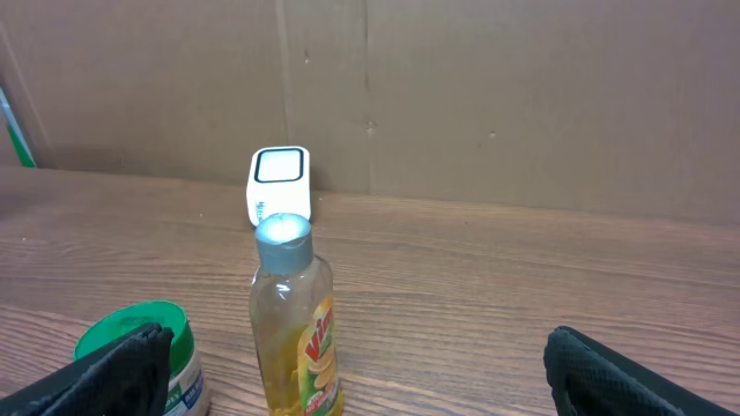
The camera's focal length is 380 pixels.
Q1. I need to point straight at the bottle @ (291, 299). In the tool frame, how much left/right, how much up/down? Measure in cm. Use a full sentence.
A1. It's 4.3 centimetres to the left and 6.4 centimetres down in the gripper's frame.

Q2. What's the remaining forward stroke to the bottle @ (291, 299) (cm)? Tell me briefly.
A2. 9.8 centimetres forward.

